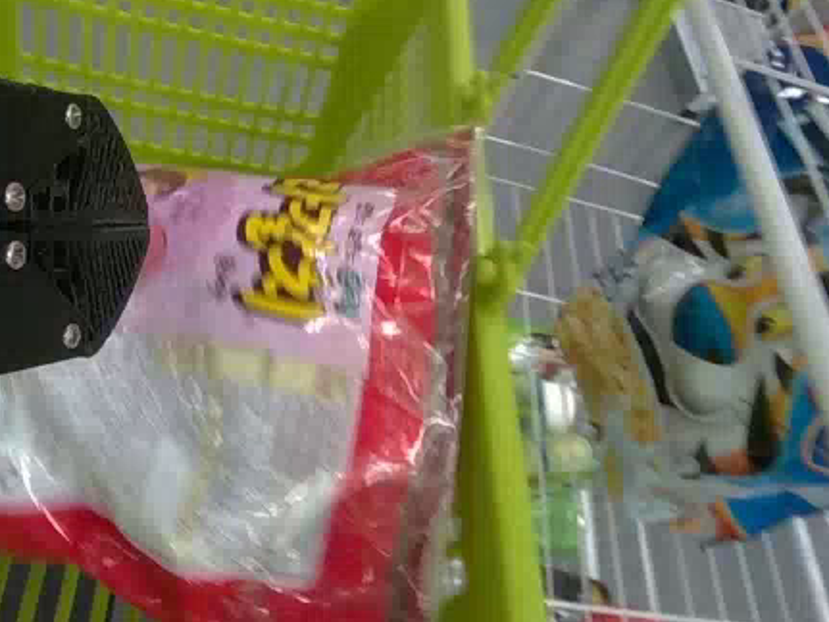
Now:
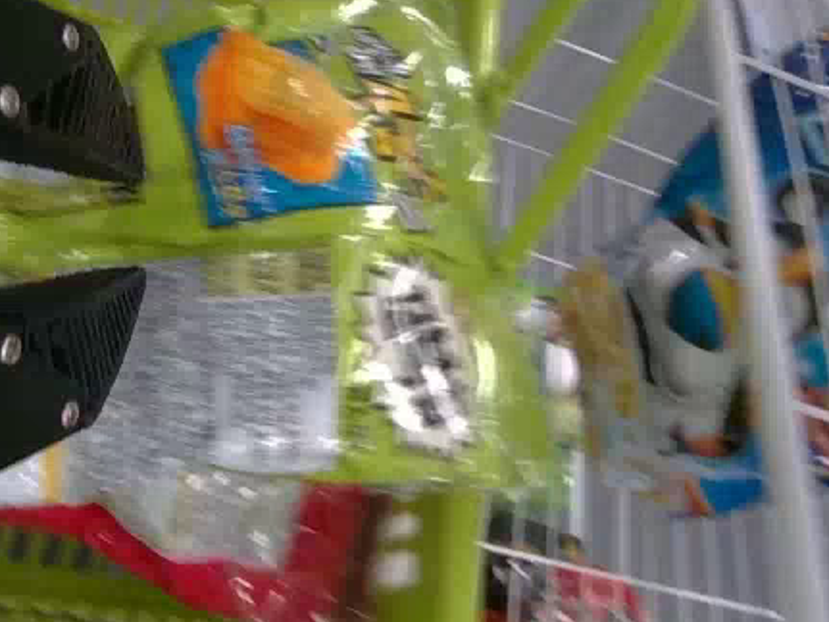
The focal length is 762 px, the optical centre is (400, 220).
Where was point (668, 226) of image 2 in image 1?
[663, 244]
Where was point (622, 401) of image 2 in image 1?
[637, 428]
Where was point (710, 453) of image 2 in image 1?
[739, 471]
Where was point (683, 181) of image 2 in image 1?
[670, 200]
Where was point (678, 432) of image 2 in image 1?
[701, 453]
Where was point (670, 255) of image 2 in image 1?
[669, 272]
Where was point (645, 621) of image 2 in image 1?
out of view
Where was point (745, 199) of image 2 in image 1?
[769, 194]
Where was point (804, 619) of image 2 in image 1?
out of view
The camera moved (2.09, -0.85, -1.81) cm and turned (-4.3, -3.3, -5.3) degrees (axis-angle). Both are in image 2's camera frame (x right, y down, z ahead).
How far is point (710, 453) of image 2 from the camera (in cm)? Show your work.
Match in image 1: (739, 471)
Lens distortion: small
Without the rotation = (739, 471) rotated by (4.3, 3.3, 5.3) degrees = (762, 447)
Parallax in x = 762 - 710 = 52 px
Pixels from centre = 762 - 400 = 362 px
Depth = (focal length * move right - pixels from centre * move ahead) / parallax = (762 * 2.09 - 362 * (-1.81)) / 52 = (1592.58 - (-655.22)) / 52 = 2247.8 / 52 = 43.2 cm
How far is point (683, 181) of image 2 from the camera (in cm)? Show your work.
Match in image 1: (670, 200)
Lens distortion: small
Without the rotation = (670, 200) rotated by (4.3, 3.3, 5.3) degrees = (725, 169)
Parallax in x = 725 - 683 = 42 px
Pixels from centre = 725 - 400 = 325 px
Depth = (focal length * move right - pixels from centre * move ahead) / parallax = (762 * 2.09 - 325 * (-1.81)) / 42 = (1592.58 - (-588.25)) / 42 = 2180.83 / 42 = 51.9 cm
